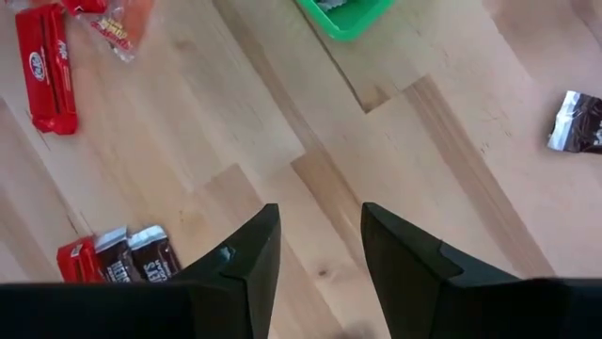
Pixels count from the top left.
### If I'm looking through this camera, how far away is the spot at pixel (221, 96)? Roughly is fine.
20 centimeters.

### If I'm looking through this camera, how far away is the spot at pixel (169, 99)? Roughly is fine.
21 centimeters.

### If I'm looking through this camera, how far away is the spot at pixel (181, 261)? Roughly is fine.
22 centimeters.

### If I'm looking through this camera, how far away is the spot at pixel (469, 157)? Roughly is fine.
18 centimeters.

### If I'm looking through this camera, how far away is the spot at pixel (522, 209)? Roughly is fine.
18 centimeters.

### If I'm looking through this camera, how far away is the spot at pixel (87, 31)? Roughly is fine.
22 centimeters.

